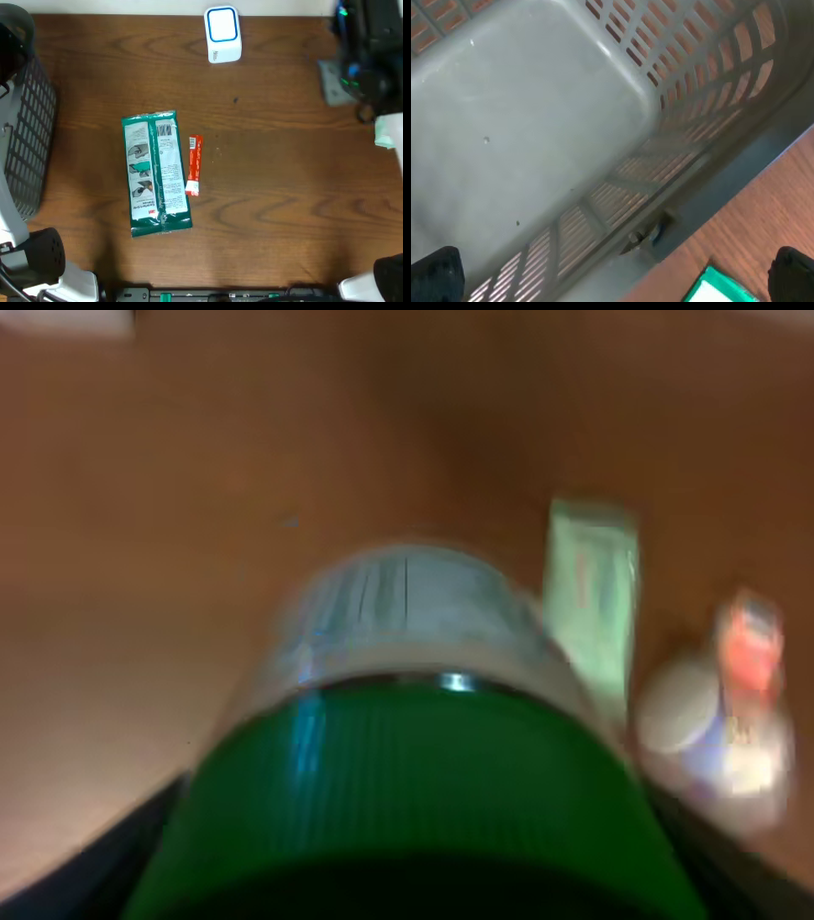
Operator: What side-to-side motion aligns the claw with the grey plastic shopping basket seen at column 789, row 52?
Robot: 107 mm right
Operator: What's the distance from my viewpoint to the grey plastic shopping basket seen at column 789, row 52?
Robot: About 217 mm
